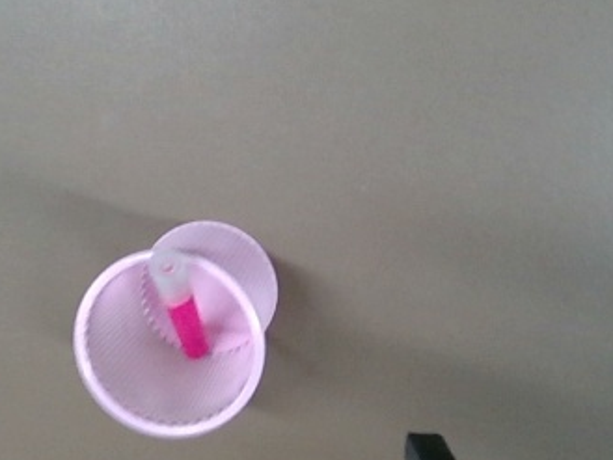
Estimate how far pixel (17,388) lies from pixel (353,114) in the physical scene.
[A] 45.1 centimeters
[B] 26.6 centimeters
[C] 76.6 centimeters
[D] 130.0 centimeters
B

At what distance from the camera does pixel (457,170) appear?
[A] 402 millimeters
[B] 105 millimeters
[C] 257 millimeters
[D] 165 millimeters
A

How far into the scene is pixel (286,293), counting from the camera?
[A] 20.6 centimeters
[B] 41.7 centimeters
B

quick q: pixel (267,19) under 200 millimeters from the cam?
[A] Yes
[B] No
B

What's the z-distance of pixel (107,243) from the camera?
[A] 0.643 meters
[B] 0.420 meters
B

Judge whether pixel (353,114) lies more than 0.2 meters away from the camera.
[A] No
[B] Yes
B

